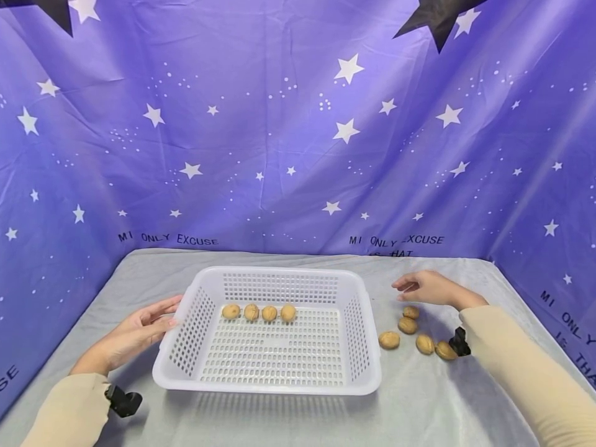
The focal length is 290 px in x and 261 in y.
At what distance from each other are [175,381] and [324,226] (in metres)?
0.466

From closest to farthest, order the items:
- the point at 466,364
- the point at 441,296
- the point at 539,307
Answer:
the point at 441,296
the point at 466,364
the point at 539,307

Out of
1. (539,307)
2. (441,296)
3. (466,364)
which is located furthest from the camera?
(539,307)

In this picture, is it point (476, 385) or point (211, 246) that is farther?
point (211, 246)

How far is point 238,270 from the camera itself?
63.1 centimetres

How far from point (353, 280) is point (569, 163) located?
0.524m

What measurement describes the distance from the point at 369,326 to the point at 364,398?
0.134 m

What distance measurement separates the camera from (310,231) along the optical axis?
746 millimetres

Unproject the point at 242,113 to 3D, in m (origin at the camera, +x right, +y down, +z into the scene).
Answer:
(-0.109, -0.239, 0.570)

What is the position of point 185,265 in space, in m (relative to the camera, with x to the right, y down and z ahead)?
(-0.295, 0.122, 0.766)

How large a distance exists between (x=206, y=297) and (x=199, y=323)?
59 mm

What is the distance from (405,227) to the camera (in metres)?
0.735

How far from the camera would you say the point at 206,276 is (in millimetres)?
610

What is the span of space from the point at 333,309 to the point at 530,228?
1.664 feet

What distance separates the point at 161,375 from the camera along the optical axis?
1.449ft

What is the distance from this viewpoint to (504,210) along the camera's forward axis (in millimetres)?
708

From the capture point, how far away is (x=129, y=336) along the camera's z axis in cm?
45.5

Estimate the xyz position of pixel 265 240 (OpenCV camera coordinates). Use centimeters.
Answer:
(-8.6, 5.0, 77.7)

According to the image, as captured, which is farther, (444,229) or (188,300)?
(444,229)

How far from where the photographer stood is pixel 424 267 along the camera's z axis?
0.738 meters

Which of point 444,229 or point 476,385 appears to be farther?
point 444,229

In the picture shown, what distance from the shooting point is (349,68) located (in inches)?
20.72

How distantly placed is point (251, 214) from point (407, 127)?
403 millimetres
